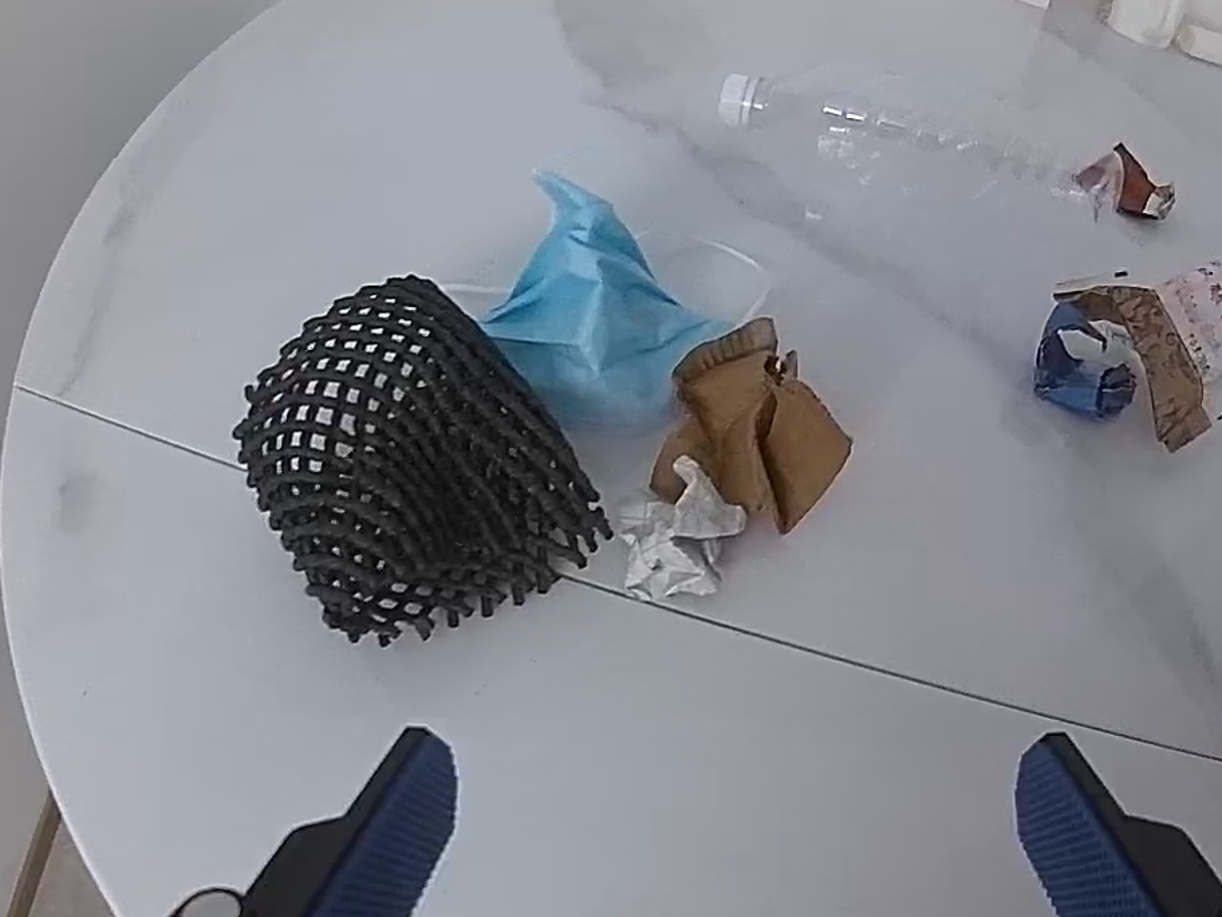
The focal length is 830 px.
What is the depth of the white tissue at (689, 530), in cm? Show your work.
Real size: about 4.7 cm
Edge pixels: (630, 590), (723, 497)
Size in pixels = sqrt((723 - 630)^2 + (590 - 497)^2) = 132 px
Distance from the camera = focal length * real size / size in pixels = 830 * 4.7 / 132 = 29.6 cm
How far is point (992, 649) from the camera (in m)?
0.302
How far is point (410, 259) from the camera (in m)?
0.379
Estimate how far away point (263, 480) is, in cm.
25.1
